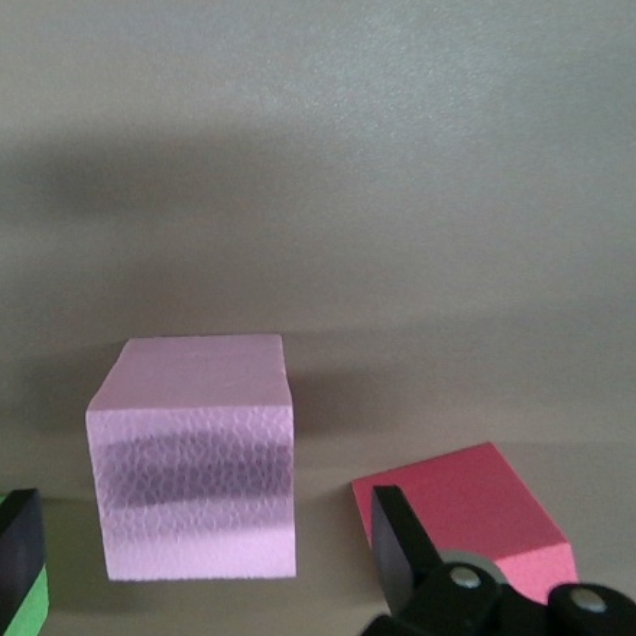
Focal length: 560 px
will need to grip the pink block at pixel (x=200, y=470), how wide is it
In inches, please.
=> Probably around 2.3 inches.
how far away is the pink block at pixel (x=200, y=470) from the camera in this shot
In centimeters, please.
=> 16.2 centimeters from the camera.
